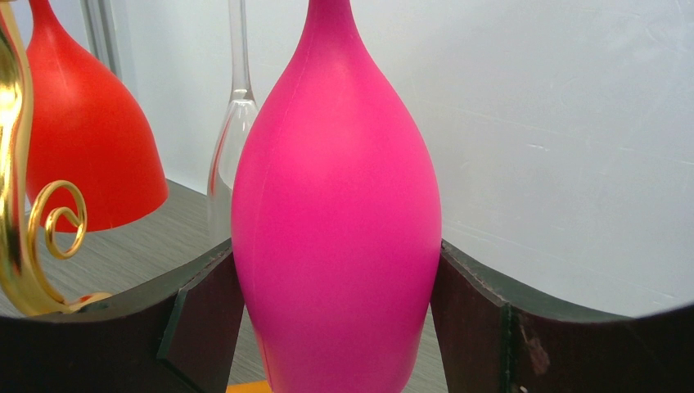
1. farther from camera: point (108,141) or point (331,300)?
point (108,141)
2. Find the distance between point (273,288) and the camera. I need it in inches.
3.5 in
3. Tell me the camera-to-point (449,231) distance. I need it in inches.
18.0 in
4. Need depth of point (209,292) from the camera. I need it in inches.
3.6 in
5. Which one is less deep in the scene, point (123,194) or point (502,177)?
point (123,194)
